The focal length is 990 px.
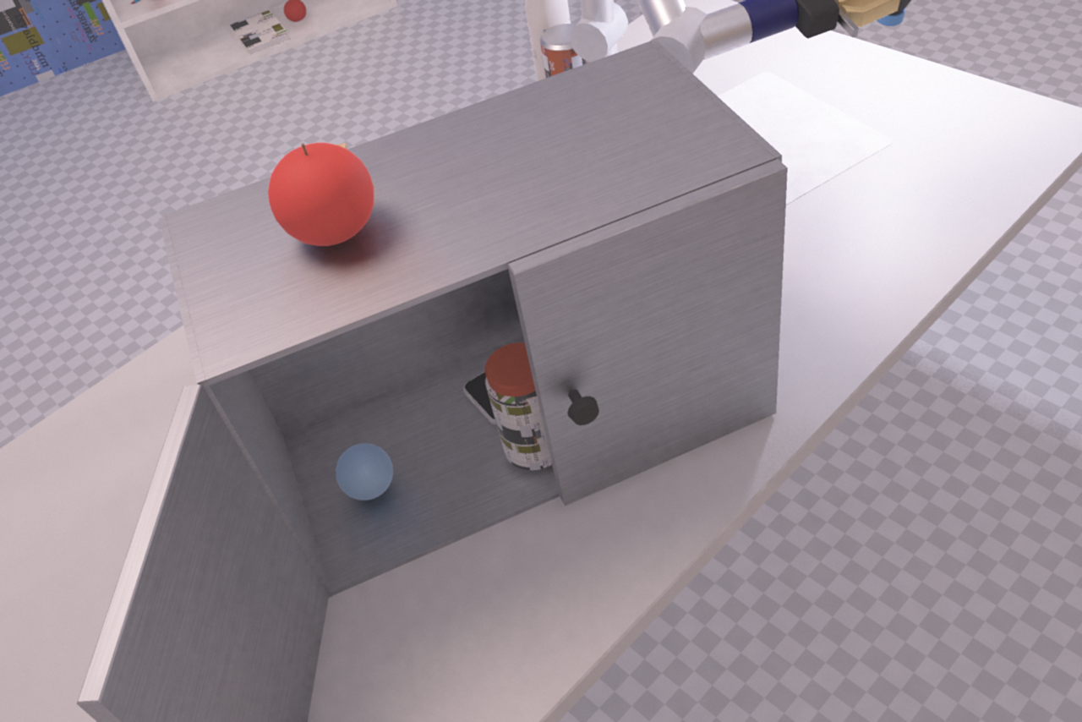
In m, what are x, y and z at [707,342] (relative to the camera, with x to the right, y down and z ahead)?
(0.149, -0.016, 0.890)

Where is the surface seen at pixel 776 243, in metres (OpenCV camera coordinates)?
(0.200, -0.100, 0.839)

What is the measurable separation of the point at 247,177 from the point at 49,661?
70.20 inches

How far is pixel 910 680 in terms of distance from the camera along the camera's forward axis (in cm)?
141.8

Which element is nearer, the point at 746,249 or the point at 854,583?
the point at 746,249

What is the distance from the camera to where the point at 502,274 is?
3.468ft

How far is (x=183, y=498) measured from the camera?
67.1 centimetres

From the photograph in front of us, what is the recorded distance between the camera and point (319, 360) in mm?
1035

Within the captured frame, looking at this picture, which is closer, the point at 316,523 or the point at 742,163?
the point at 742,163

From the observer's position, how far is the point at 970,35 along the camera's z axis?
249.5cm

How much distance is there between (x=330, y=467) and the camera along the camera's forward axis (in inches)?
40.96

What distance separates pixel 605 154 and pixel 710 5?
879 millimetres

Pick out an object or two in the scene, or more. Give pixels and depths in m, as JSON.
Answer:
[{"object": "ball", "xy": [364, 472], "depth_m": 0.966}]

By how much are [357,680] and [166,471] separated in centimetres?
31.4

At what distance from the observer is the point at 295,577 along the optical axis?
85.9 cm

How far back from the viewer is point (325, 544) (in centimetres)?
97.5

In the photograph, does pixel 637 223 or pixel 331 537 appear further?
pixel 331 537

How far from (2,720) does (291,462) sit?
0.349 meters
